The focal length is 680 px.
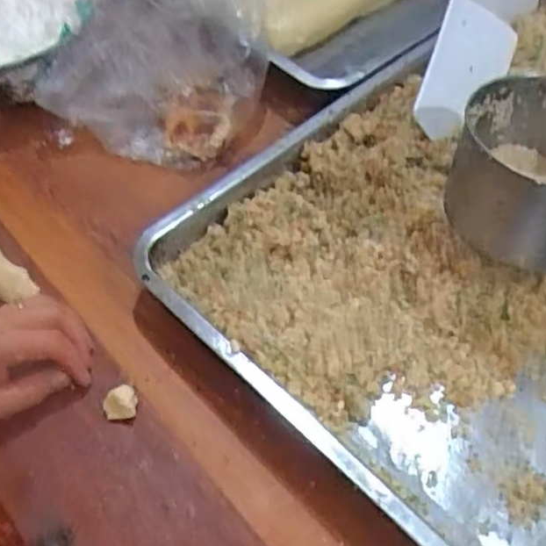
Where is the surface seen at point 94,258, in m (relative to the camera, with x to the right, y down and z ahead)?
(-0.153, -0.012, 0.572)

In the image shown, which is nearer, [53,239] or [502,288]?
[502,288]

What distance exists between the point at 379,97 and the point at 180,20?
199mm

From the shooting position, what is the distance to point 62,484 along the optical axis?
1.466 ft

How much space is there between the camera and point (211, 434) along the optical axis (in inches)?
18.69

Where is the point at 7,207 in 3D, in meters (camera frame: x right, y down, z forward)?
(-0.241, -0.059, 0.603)

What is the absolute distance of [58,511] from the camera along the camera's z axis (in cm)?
43.4

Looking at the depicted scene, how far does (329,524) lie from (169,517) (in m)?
0.104

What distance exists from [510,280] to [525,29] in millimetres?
297

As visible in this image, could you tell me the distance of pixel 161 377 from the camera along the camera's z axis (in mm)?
506

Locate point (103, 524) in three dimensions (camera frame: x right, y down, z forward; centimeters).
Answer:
(-10.9, 16.2, 43.1)

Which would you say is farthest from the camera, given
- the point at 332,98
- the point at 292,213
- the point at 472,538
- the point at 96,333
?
the point at 332,98

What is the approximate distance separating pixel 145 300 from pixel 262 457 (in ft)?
0.518

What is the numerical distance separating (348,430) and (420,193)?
8.10 inches

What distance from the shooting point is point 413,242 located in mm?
541

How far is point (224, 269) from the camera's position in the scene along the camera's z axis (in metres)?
0.543

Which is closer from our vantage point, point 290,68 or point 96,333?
point 96,333

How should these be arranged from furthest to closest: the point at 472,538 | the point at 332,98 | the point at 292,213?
the point at 332,98 → the point at 292,213 → the point at 472,538

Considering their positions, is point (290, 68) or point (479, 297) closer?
point (479, 297)

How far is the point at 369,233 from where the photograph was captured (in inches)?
22.55

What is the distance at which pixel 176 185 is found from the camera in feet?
2.083

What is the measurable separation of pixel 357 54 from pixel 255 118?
17.3 centimetres

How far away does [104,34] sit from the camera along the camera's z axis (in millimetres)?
634
